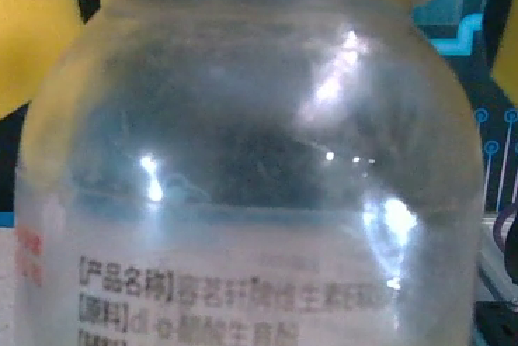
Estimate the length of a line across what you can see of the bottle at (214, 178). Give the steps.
Real size ≈ 5.0 cm
Edge pixels: (18, 178), (480, 178)
Size in pixels = 480 − 18 = 462 px
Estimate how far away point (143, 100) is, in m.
0.053
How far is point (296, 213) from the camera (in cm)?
4.9
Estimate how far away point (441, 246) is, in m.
0.055
